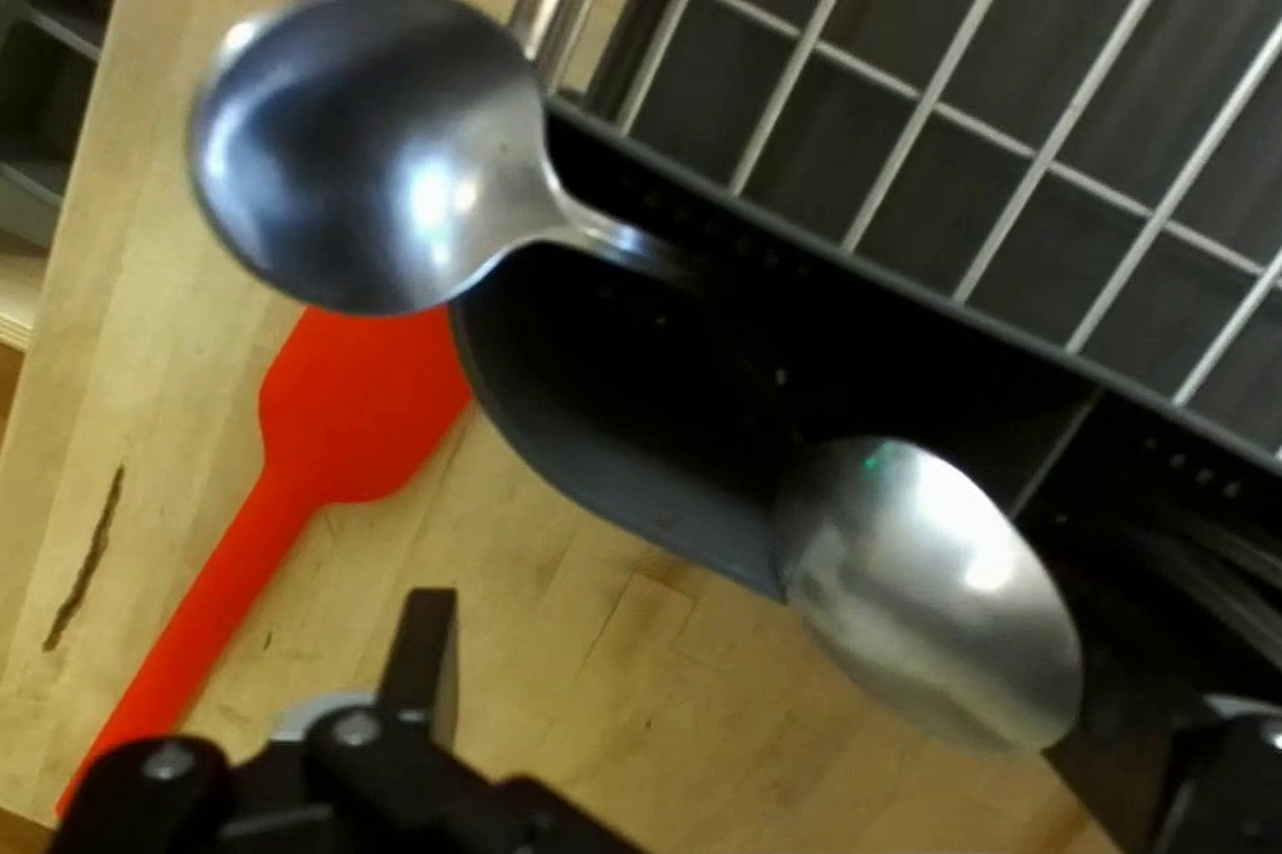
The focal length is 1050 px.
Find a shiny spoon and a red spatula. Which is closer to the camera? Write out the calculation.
Shiny spoon: at (919, 588), depth ≈ 15.7 cm
Red spatula: at (365, 391), depth ≈ 32.3 cm
Depths: 15.7 < 32.3
Closer: shiny spoon
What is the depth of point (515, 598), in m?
0.35
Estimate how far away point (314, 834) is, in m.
0.11
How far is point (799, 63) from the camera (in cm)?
23.9
